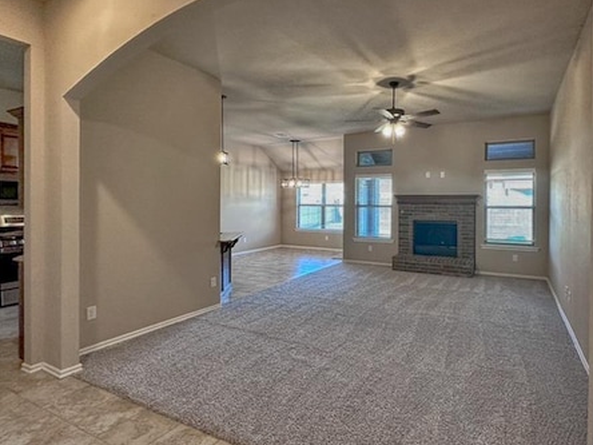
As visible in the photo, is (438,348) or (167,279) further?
(167,279)

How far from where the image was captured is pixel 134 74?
372cm

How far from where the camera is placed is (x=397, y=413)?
2.39m

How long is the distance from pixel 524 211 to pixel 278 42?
5640 millimetres

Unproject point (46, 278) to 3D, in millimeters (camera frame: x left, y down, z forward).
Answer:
(2040, 455, 3214)

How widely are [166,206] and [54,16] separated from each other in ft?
6.31

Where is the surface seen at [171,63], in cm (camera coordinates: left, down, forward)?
(136, -177, 409)

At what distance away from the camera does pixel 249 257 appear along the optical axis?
9536 mm

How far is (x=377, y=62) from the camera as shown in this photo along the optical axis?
395 centimetres

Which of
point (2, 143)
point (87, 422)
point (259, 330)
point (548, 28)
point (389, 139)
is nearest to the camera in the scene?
point (87, 422)

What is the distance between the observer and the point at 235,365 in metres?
3.18

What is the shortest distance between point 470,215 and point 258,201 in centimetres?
602

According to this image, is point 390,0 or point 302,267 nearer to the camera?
point 390,0

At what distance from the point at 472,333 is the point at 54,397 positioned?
3.75 meters

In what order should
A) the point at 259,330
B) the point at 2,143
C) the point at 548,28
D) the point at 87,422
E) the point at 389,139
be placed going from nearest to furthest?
the point at 87,422 < the point at 548,28 < the point at 259,330 < the point at 2,143 < the point at 389,139

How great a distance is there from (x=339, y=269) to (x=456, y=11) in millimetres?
5583

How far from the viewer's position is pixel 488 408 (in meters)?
2.40

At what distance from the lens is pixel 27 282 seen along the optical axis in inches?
129

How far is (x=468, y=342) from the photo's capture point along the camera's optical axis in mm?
3514

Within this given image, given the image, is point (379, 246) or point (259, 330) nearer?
point (259, 330)

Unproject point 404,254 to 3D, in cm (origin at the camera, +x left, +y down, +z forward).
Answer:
(-237, 69, 764)

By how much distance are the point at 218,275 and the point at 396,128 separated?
3.12 meters

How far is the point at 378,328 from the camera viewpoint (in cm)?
400
